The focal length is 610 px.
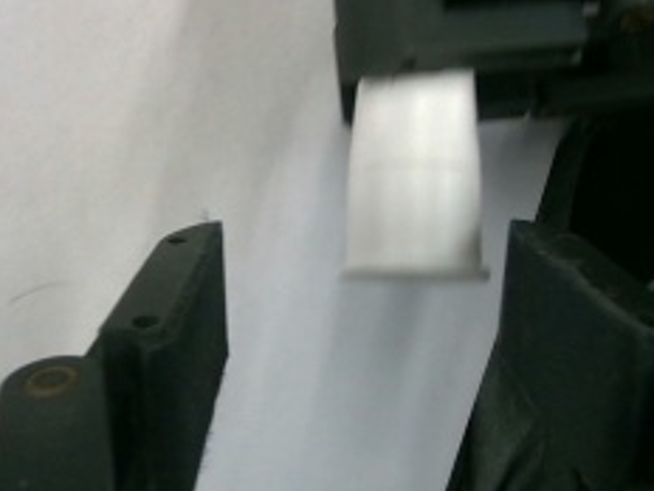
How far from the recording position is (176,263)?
0.088 metres

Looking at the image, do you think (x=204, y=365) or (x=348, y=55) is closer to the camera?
(x=204, y=365)

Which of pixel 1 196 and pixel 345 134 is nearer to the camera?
pixel 1 196

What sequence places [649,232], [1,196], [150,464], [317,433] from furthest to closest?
1. [649,232]
2. [317,433]
3. [1,196]
4. [150,464]

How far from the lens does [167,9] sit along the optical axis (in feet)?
0.519

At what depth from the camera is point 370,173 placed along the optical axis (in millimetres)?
121

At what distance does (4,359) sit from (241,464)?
6.6cm

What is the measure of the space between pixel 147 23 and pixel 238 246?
63 mm

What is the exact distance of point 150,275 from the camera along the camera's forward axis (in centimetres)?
8.5

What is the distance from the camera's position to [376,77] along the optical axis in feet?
0.387

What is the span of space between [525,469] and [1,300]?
0.154m

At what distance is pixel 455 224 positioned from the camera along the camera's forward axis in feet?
0.387

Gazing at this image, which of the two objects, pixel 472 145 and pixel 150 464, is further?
pixel 472 145

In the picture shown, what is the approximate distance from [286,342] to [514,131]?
9.2 centimetres

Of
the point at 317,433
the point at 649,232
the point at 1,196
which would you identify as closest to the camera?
the point at 1,196

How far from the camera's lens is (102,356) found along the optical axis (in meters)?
0.071

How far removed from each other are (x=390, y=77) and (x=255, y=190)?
0.061m

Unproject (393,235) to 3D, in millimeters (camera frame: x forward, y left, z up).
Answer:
(120, -13, 2)

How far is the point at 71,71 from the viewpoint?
153mm

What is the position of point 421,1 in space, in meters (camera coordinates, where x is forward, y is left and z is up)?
(0.102, -0.016, 0.041)

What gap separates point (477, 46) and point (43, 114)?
10.8 centimetres

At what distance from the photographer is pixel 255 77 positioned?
6.47 inches

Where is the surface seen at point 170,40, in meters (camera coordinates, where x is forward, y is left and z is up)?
(0.159, 0.041, 0.054)
